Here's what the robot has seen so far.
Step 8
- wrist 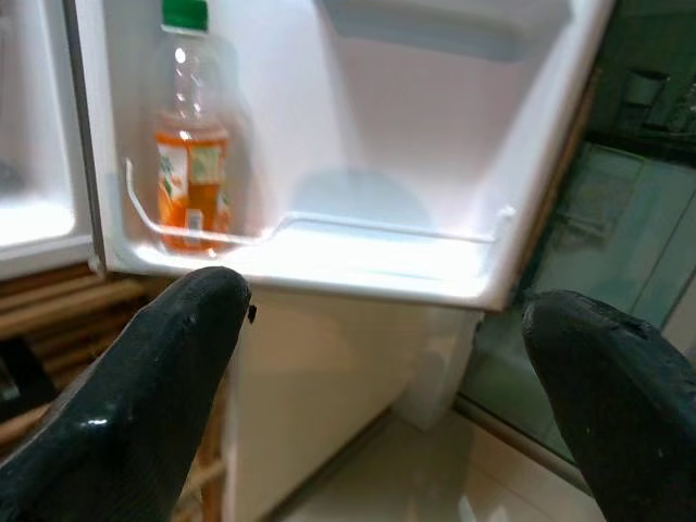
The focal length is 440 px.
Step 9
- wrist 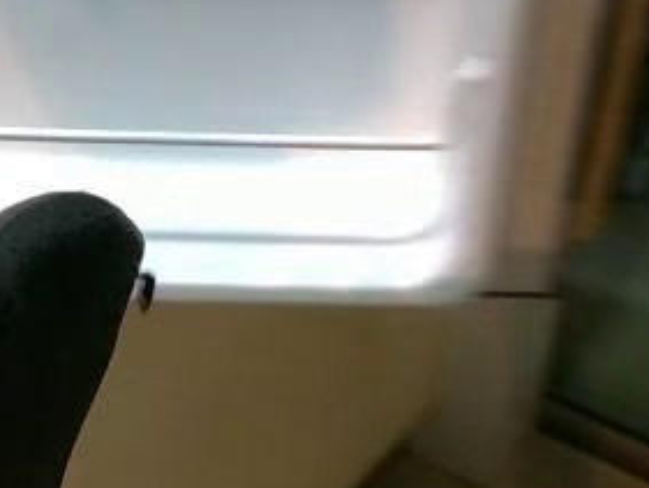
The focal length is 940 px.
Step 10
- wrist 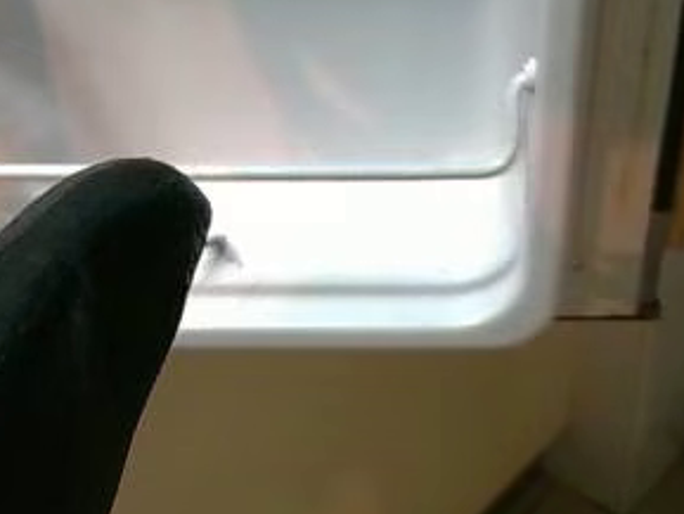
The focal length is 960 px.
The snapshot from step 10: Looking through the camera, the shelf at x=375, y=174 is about 0.293 metres away.
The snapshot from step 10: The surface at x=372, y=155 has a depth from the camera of 0.295 metres.
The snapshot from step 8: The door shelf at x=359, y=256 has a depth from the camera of 0.369 metres.
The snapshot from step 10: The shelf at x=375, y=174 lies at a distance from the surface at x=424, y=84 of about 0.032 metres.
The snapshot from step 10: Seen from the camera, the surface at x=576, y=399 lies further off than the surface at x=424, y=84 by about 0.641 metres.
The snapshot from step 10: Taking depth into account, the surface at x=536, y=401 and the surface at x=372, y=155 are 0.638 metres apart.
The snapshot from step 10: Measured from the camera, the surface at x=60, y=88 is 0.295 metres away.
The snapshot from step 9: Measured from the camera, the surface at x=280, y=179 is 0.339 metres away.
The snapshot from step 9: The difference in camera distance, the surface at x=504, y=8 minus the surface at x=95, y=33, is -0.043 metres.
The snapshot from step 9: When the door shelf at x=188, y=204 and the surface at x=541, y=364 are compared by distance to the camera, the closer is the door shelf at x=188, y=204.
